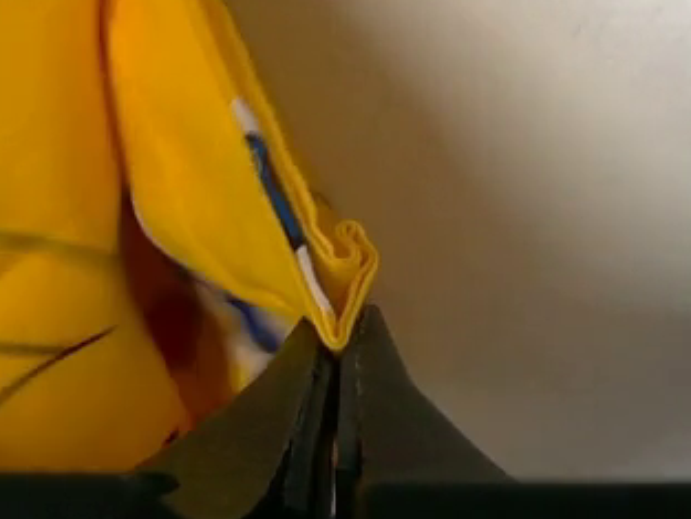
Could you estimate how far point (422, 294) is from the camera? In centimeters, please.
27 centimeters
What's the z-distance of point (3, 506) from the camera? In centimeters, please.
3 centimeters
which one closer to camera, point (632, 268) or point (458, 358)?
point (632, 268)
